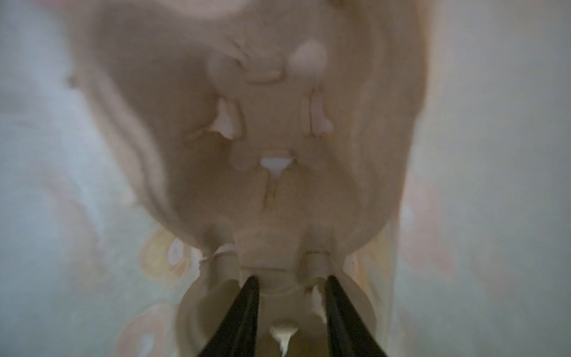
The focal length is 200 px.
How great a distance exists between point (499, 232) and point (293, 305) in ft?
0.502

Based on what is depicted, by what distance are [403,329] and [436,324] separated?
2.6cm

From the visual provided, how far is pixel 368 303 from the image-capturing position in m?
0.088

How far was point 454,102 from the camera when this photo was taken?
0.113 m

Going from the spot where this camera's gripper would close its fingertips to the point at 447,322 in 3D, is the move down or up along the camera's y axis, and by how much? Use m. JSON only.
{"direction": "down", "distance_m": 0.065}

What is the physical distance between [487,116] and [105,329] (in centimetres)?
30.6

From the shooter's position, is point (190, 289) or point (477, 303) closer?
point (190, 289)

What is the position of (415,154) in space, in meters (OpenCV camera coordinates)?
(0.074, -0.010, 0.121)

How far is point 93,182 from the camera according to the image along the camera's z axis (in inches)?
4.91

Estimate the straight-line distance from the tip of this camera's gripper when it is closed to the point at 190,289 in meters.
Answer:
0.050

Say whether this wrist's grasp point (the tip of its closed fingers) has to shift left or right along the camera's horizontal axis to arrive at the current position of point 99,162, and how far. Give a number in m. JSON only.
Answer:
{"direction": "left", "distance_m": 0.117}

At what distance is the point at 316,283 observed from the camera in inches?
3.46

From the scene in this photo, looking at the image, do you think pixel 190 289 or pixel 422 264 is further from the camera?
pixel 422 264

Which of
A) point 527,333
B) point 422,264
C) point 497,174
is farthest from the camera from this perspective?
point 527,333

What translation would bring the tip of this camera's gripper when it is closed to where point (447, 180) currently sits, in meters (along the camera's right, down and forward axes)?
(0.099, -0.046, 0.033)

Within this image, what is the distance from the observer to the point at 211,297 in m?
0.092

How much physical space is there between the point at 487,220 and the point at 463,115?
7.3cm

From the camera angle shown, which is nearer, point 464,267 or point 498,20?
point 498,20

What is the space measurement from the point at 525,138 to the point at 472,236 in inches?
2.58

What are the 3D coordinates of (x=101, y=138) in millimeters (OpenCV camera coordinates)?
(-113, -19, 118)

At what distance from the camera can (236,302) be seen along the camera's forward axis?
0.074 meters

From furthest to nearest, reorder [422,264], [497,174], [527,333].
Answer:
[527,333], [422,264], [497,174]

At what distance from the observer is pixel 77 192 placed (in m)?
0.127

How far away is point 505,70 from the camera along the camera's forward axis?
0.107 meters

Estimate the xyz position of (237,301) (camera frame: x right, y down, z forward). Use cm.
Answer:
(-2.1, 4.5, 7.5)

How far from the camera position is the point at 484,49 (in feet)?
0.342

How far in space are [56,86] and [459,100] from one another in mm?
224
